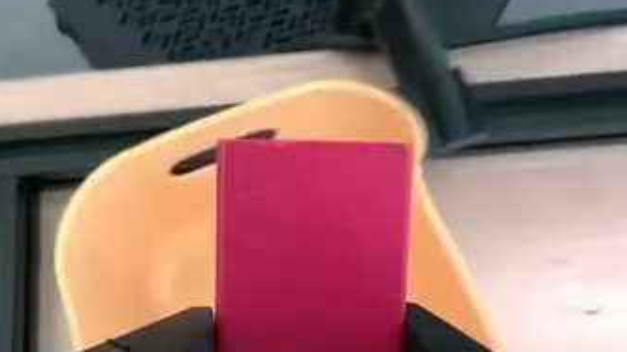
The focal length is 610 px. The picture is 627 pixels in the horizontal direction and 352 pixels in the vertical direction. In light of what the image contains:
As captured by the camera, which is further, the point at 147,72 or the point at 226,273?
the point at 147,72

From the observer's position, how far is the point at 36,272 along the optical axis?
0.205 metres

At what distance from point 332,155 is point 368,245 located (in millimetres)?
15

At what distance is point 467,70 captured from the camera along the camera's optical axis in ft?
0.735

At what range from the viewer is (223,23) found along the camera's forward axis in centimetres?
54.9

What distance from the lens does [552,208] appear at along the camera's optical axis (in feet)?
0.737

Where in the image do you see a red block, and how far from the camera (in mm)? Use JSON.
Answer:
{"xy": [313, 320], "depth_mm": 96}

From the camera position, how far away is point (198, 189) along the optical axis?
0.628 feet

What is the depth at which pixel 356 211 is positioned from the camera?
0.099 meters

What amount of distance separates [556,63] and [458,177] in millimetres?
52

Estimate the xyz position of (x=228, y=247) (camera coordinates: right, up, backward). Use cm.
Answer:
(-1.4, -1.1, -9.6)

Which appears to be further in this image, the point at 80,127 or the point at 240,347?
the point at 80,127

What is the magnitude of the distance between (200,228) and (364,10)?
0.314ft

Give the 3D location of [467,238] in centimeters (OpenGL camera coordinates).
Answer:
(5.3, -2.2, -22.0)

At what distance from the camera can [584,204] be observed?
22.6 centimetres

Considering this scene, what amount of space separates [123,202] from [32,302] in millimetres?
64

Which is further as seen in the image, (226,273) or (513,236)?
(513,236)

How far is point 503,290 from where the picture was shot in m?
0.215
